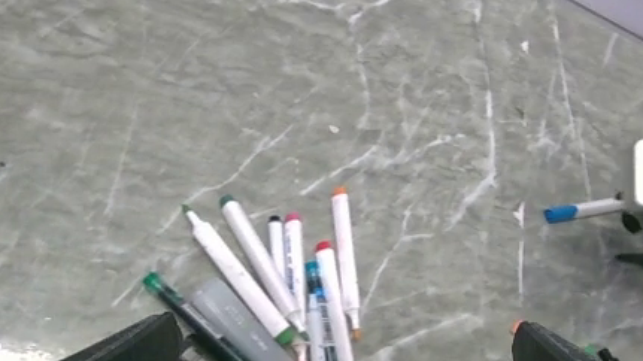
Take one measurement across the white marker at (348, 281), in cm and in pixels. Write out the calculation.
Physical span ≈ 11.2 cm
Edge pixels: (338, 188), (355, 340)
Span in the image = √((355 − 338)² + (340 − 188)²) = 153 px
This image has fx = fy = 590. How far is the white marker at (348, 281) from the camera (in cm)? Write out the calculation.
Depth = focal length × physical span ÷ span in the image = 590 × 11.2 ÷ 153 = 43.2 cm
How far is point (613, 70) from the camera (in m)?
0.637
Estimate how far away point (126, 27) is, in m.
0.413
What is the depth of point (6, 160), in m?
0.350
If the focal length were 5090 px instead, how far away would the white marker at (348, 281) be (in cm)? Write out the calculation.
Depth = focal length × physical span ÷ span in the image = 5090 × 11.2 ÷ 153 = 372.6 cm
